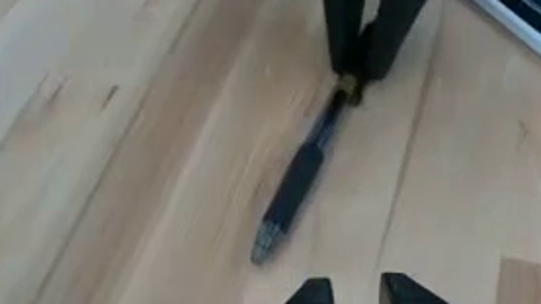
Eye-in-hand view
| closer: pixel 198,156 or pixel 286,287 | Pixel 286,287. |
| closer: pixel 125,289 or pixel 51,86 | Pixel 125,289. |
| lens-to-pixel 399,230 distance | 24.0 centimetres. |
| pixel 391,36 depth estimate | 27.2 centimetres. |
